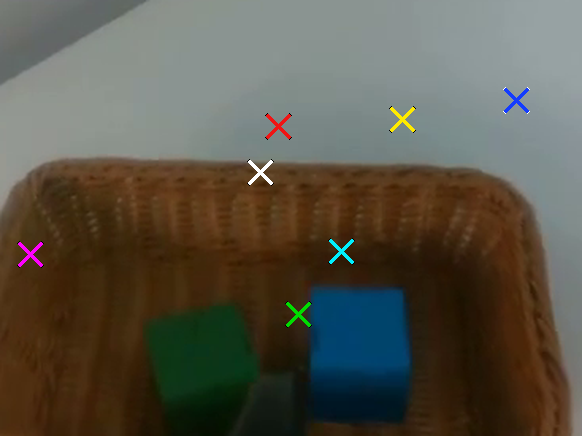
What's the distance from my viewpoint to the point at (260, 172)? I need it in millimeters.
561 mm

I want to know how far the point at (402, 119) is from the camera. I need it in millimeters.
683 mm

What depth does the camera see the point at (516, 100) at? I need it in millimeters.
695 mm

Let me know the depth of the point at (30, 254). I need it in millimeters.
540 mm

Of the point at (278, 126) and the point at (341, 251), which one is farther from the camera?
The point at (278, 126)

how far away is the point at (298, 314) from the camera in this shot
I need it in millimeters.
561 mm

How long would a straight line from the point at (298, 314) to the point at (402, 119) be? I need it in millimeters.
189 mm

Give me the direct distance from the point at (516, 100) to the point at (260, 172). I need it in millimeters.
230 mm

